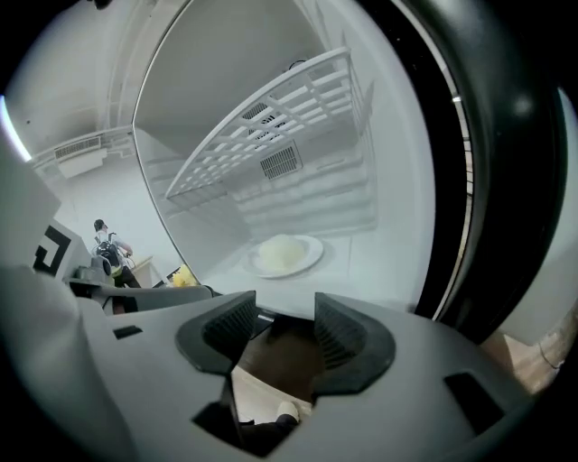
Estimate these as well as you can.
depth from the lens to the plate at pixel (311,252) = 23 centimeters
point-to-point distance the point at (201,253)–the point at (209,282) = 7 centimeters
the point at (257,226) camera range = 40 centimeters
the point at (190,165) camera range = 15 centimeters
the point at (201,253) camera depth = 29 centimeters
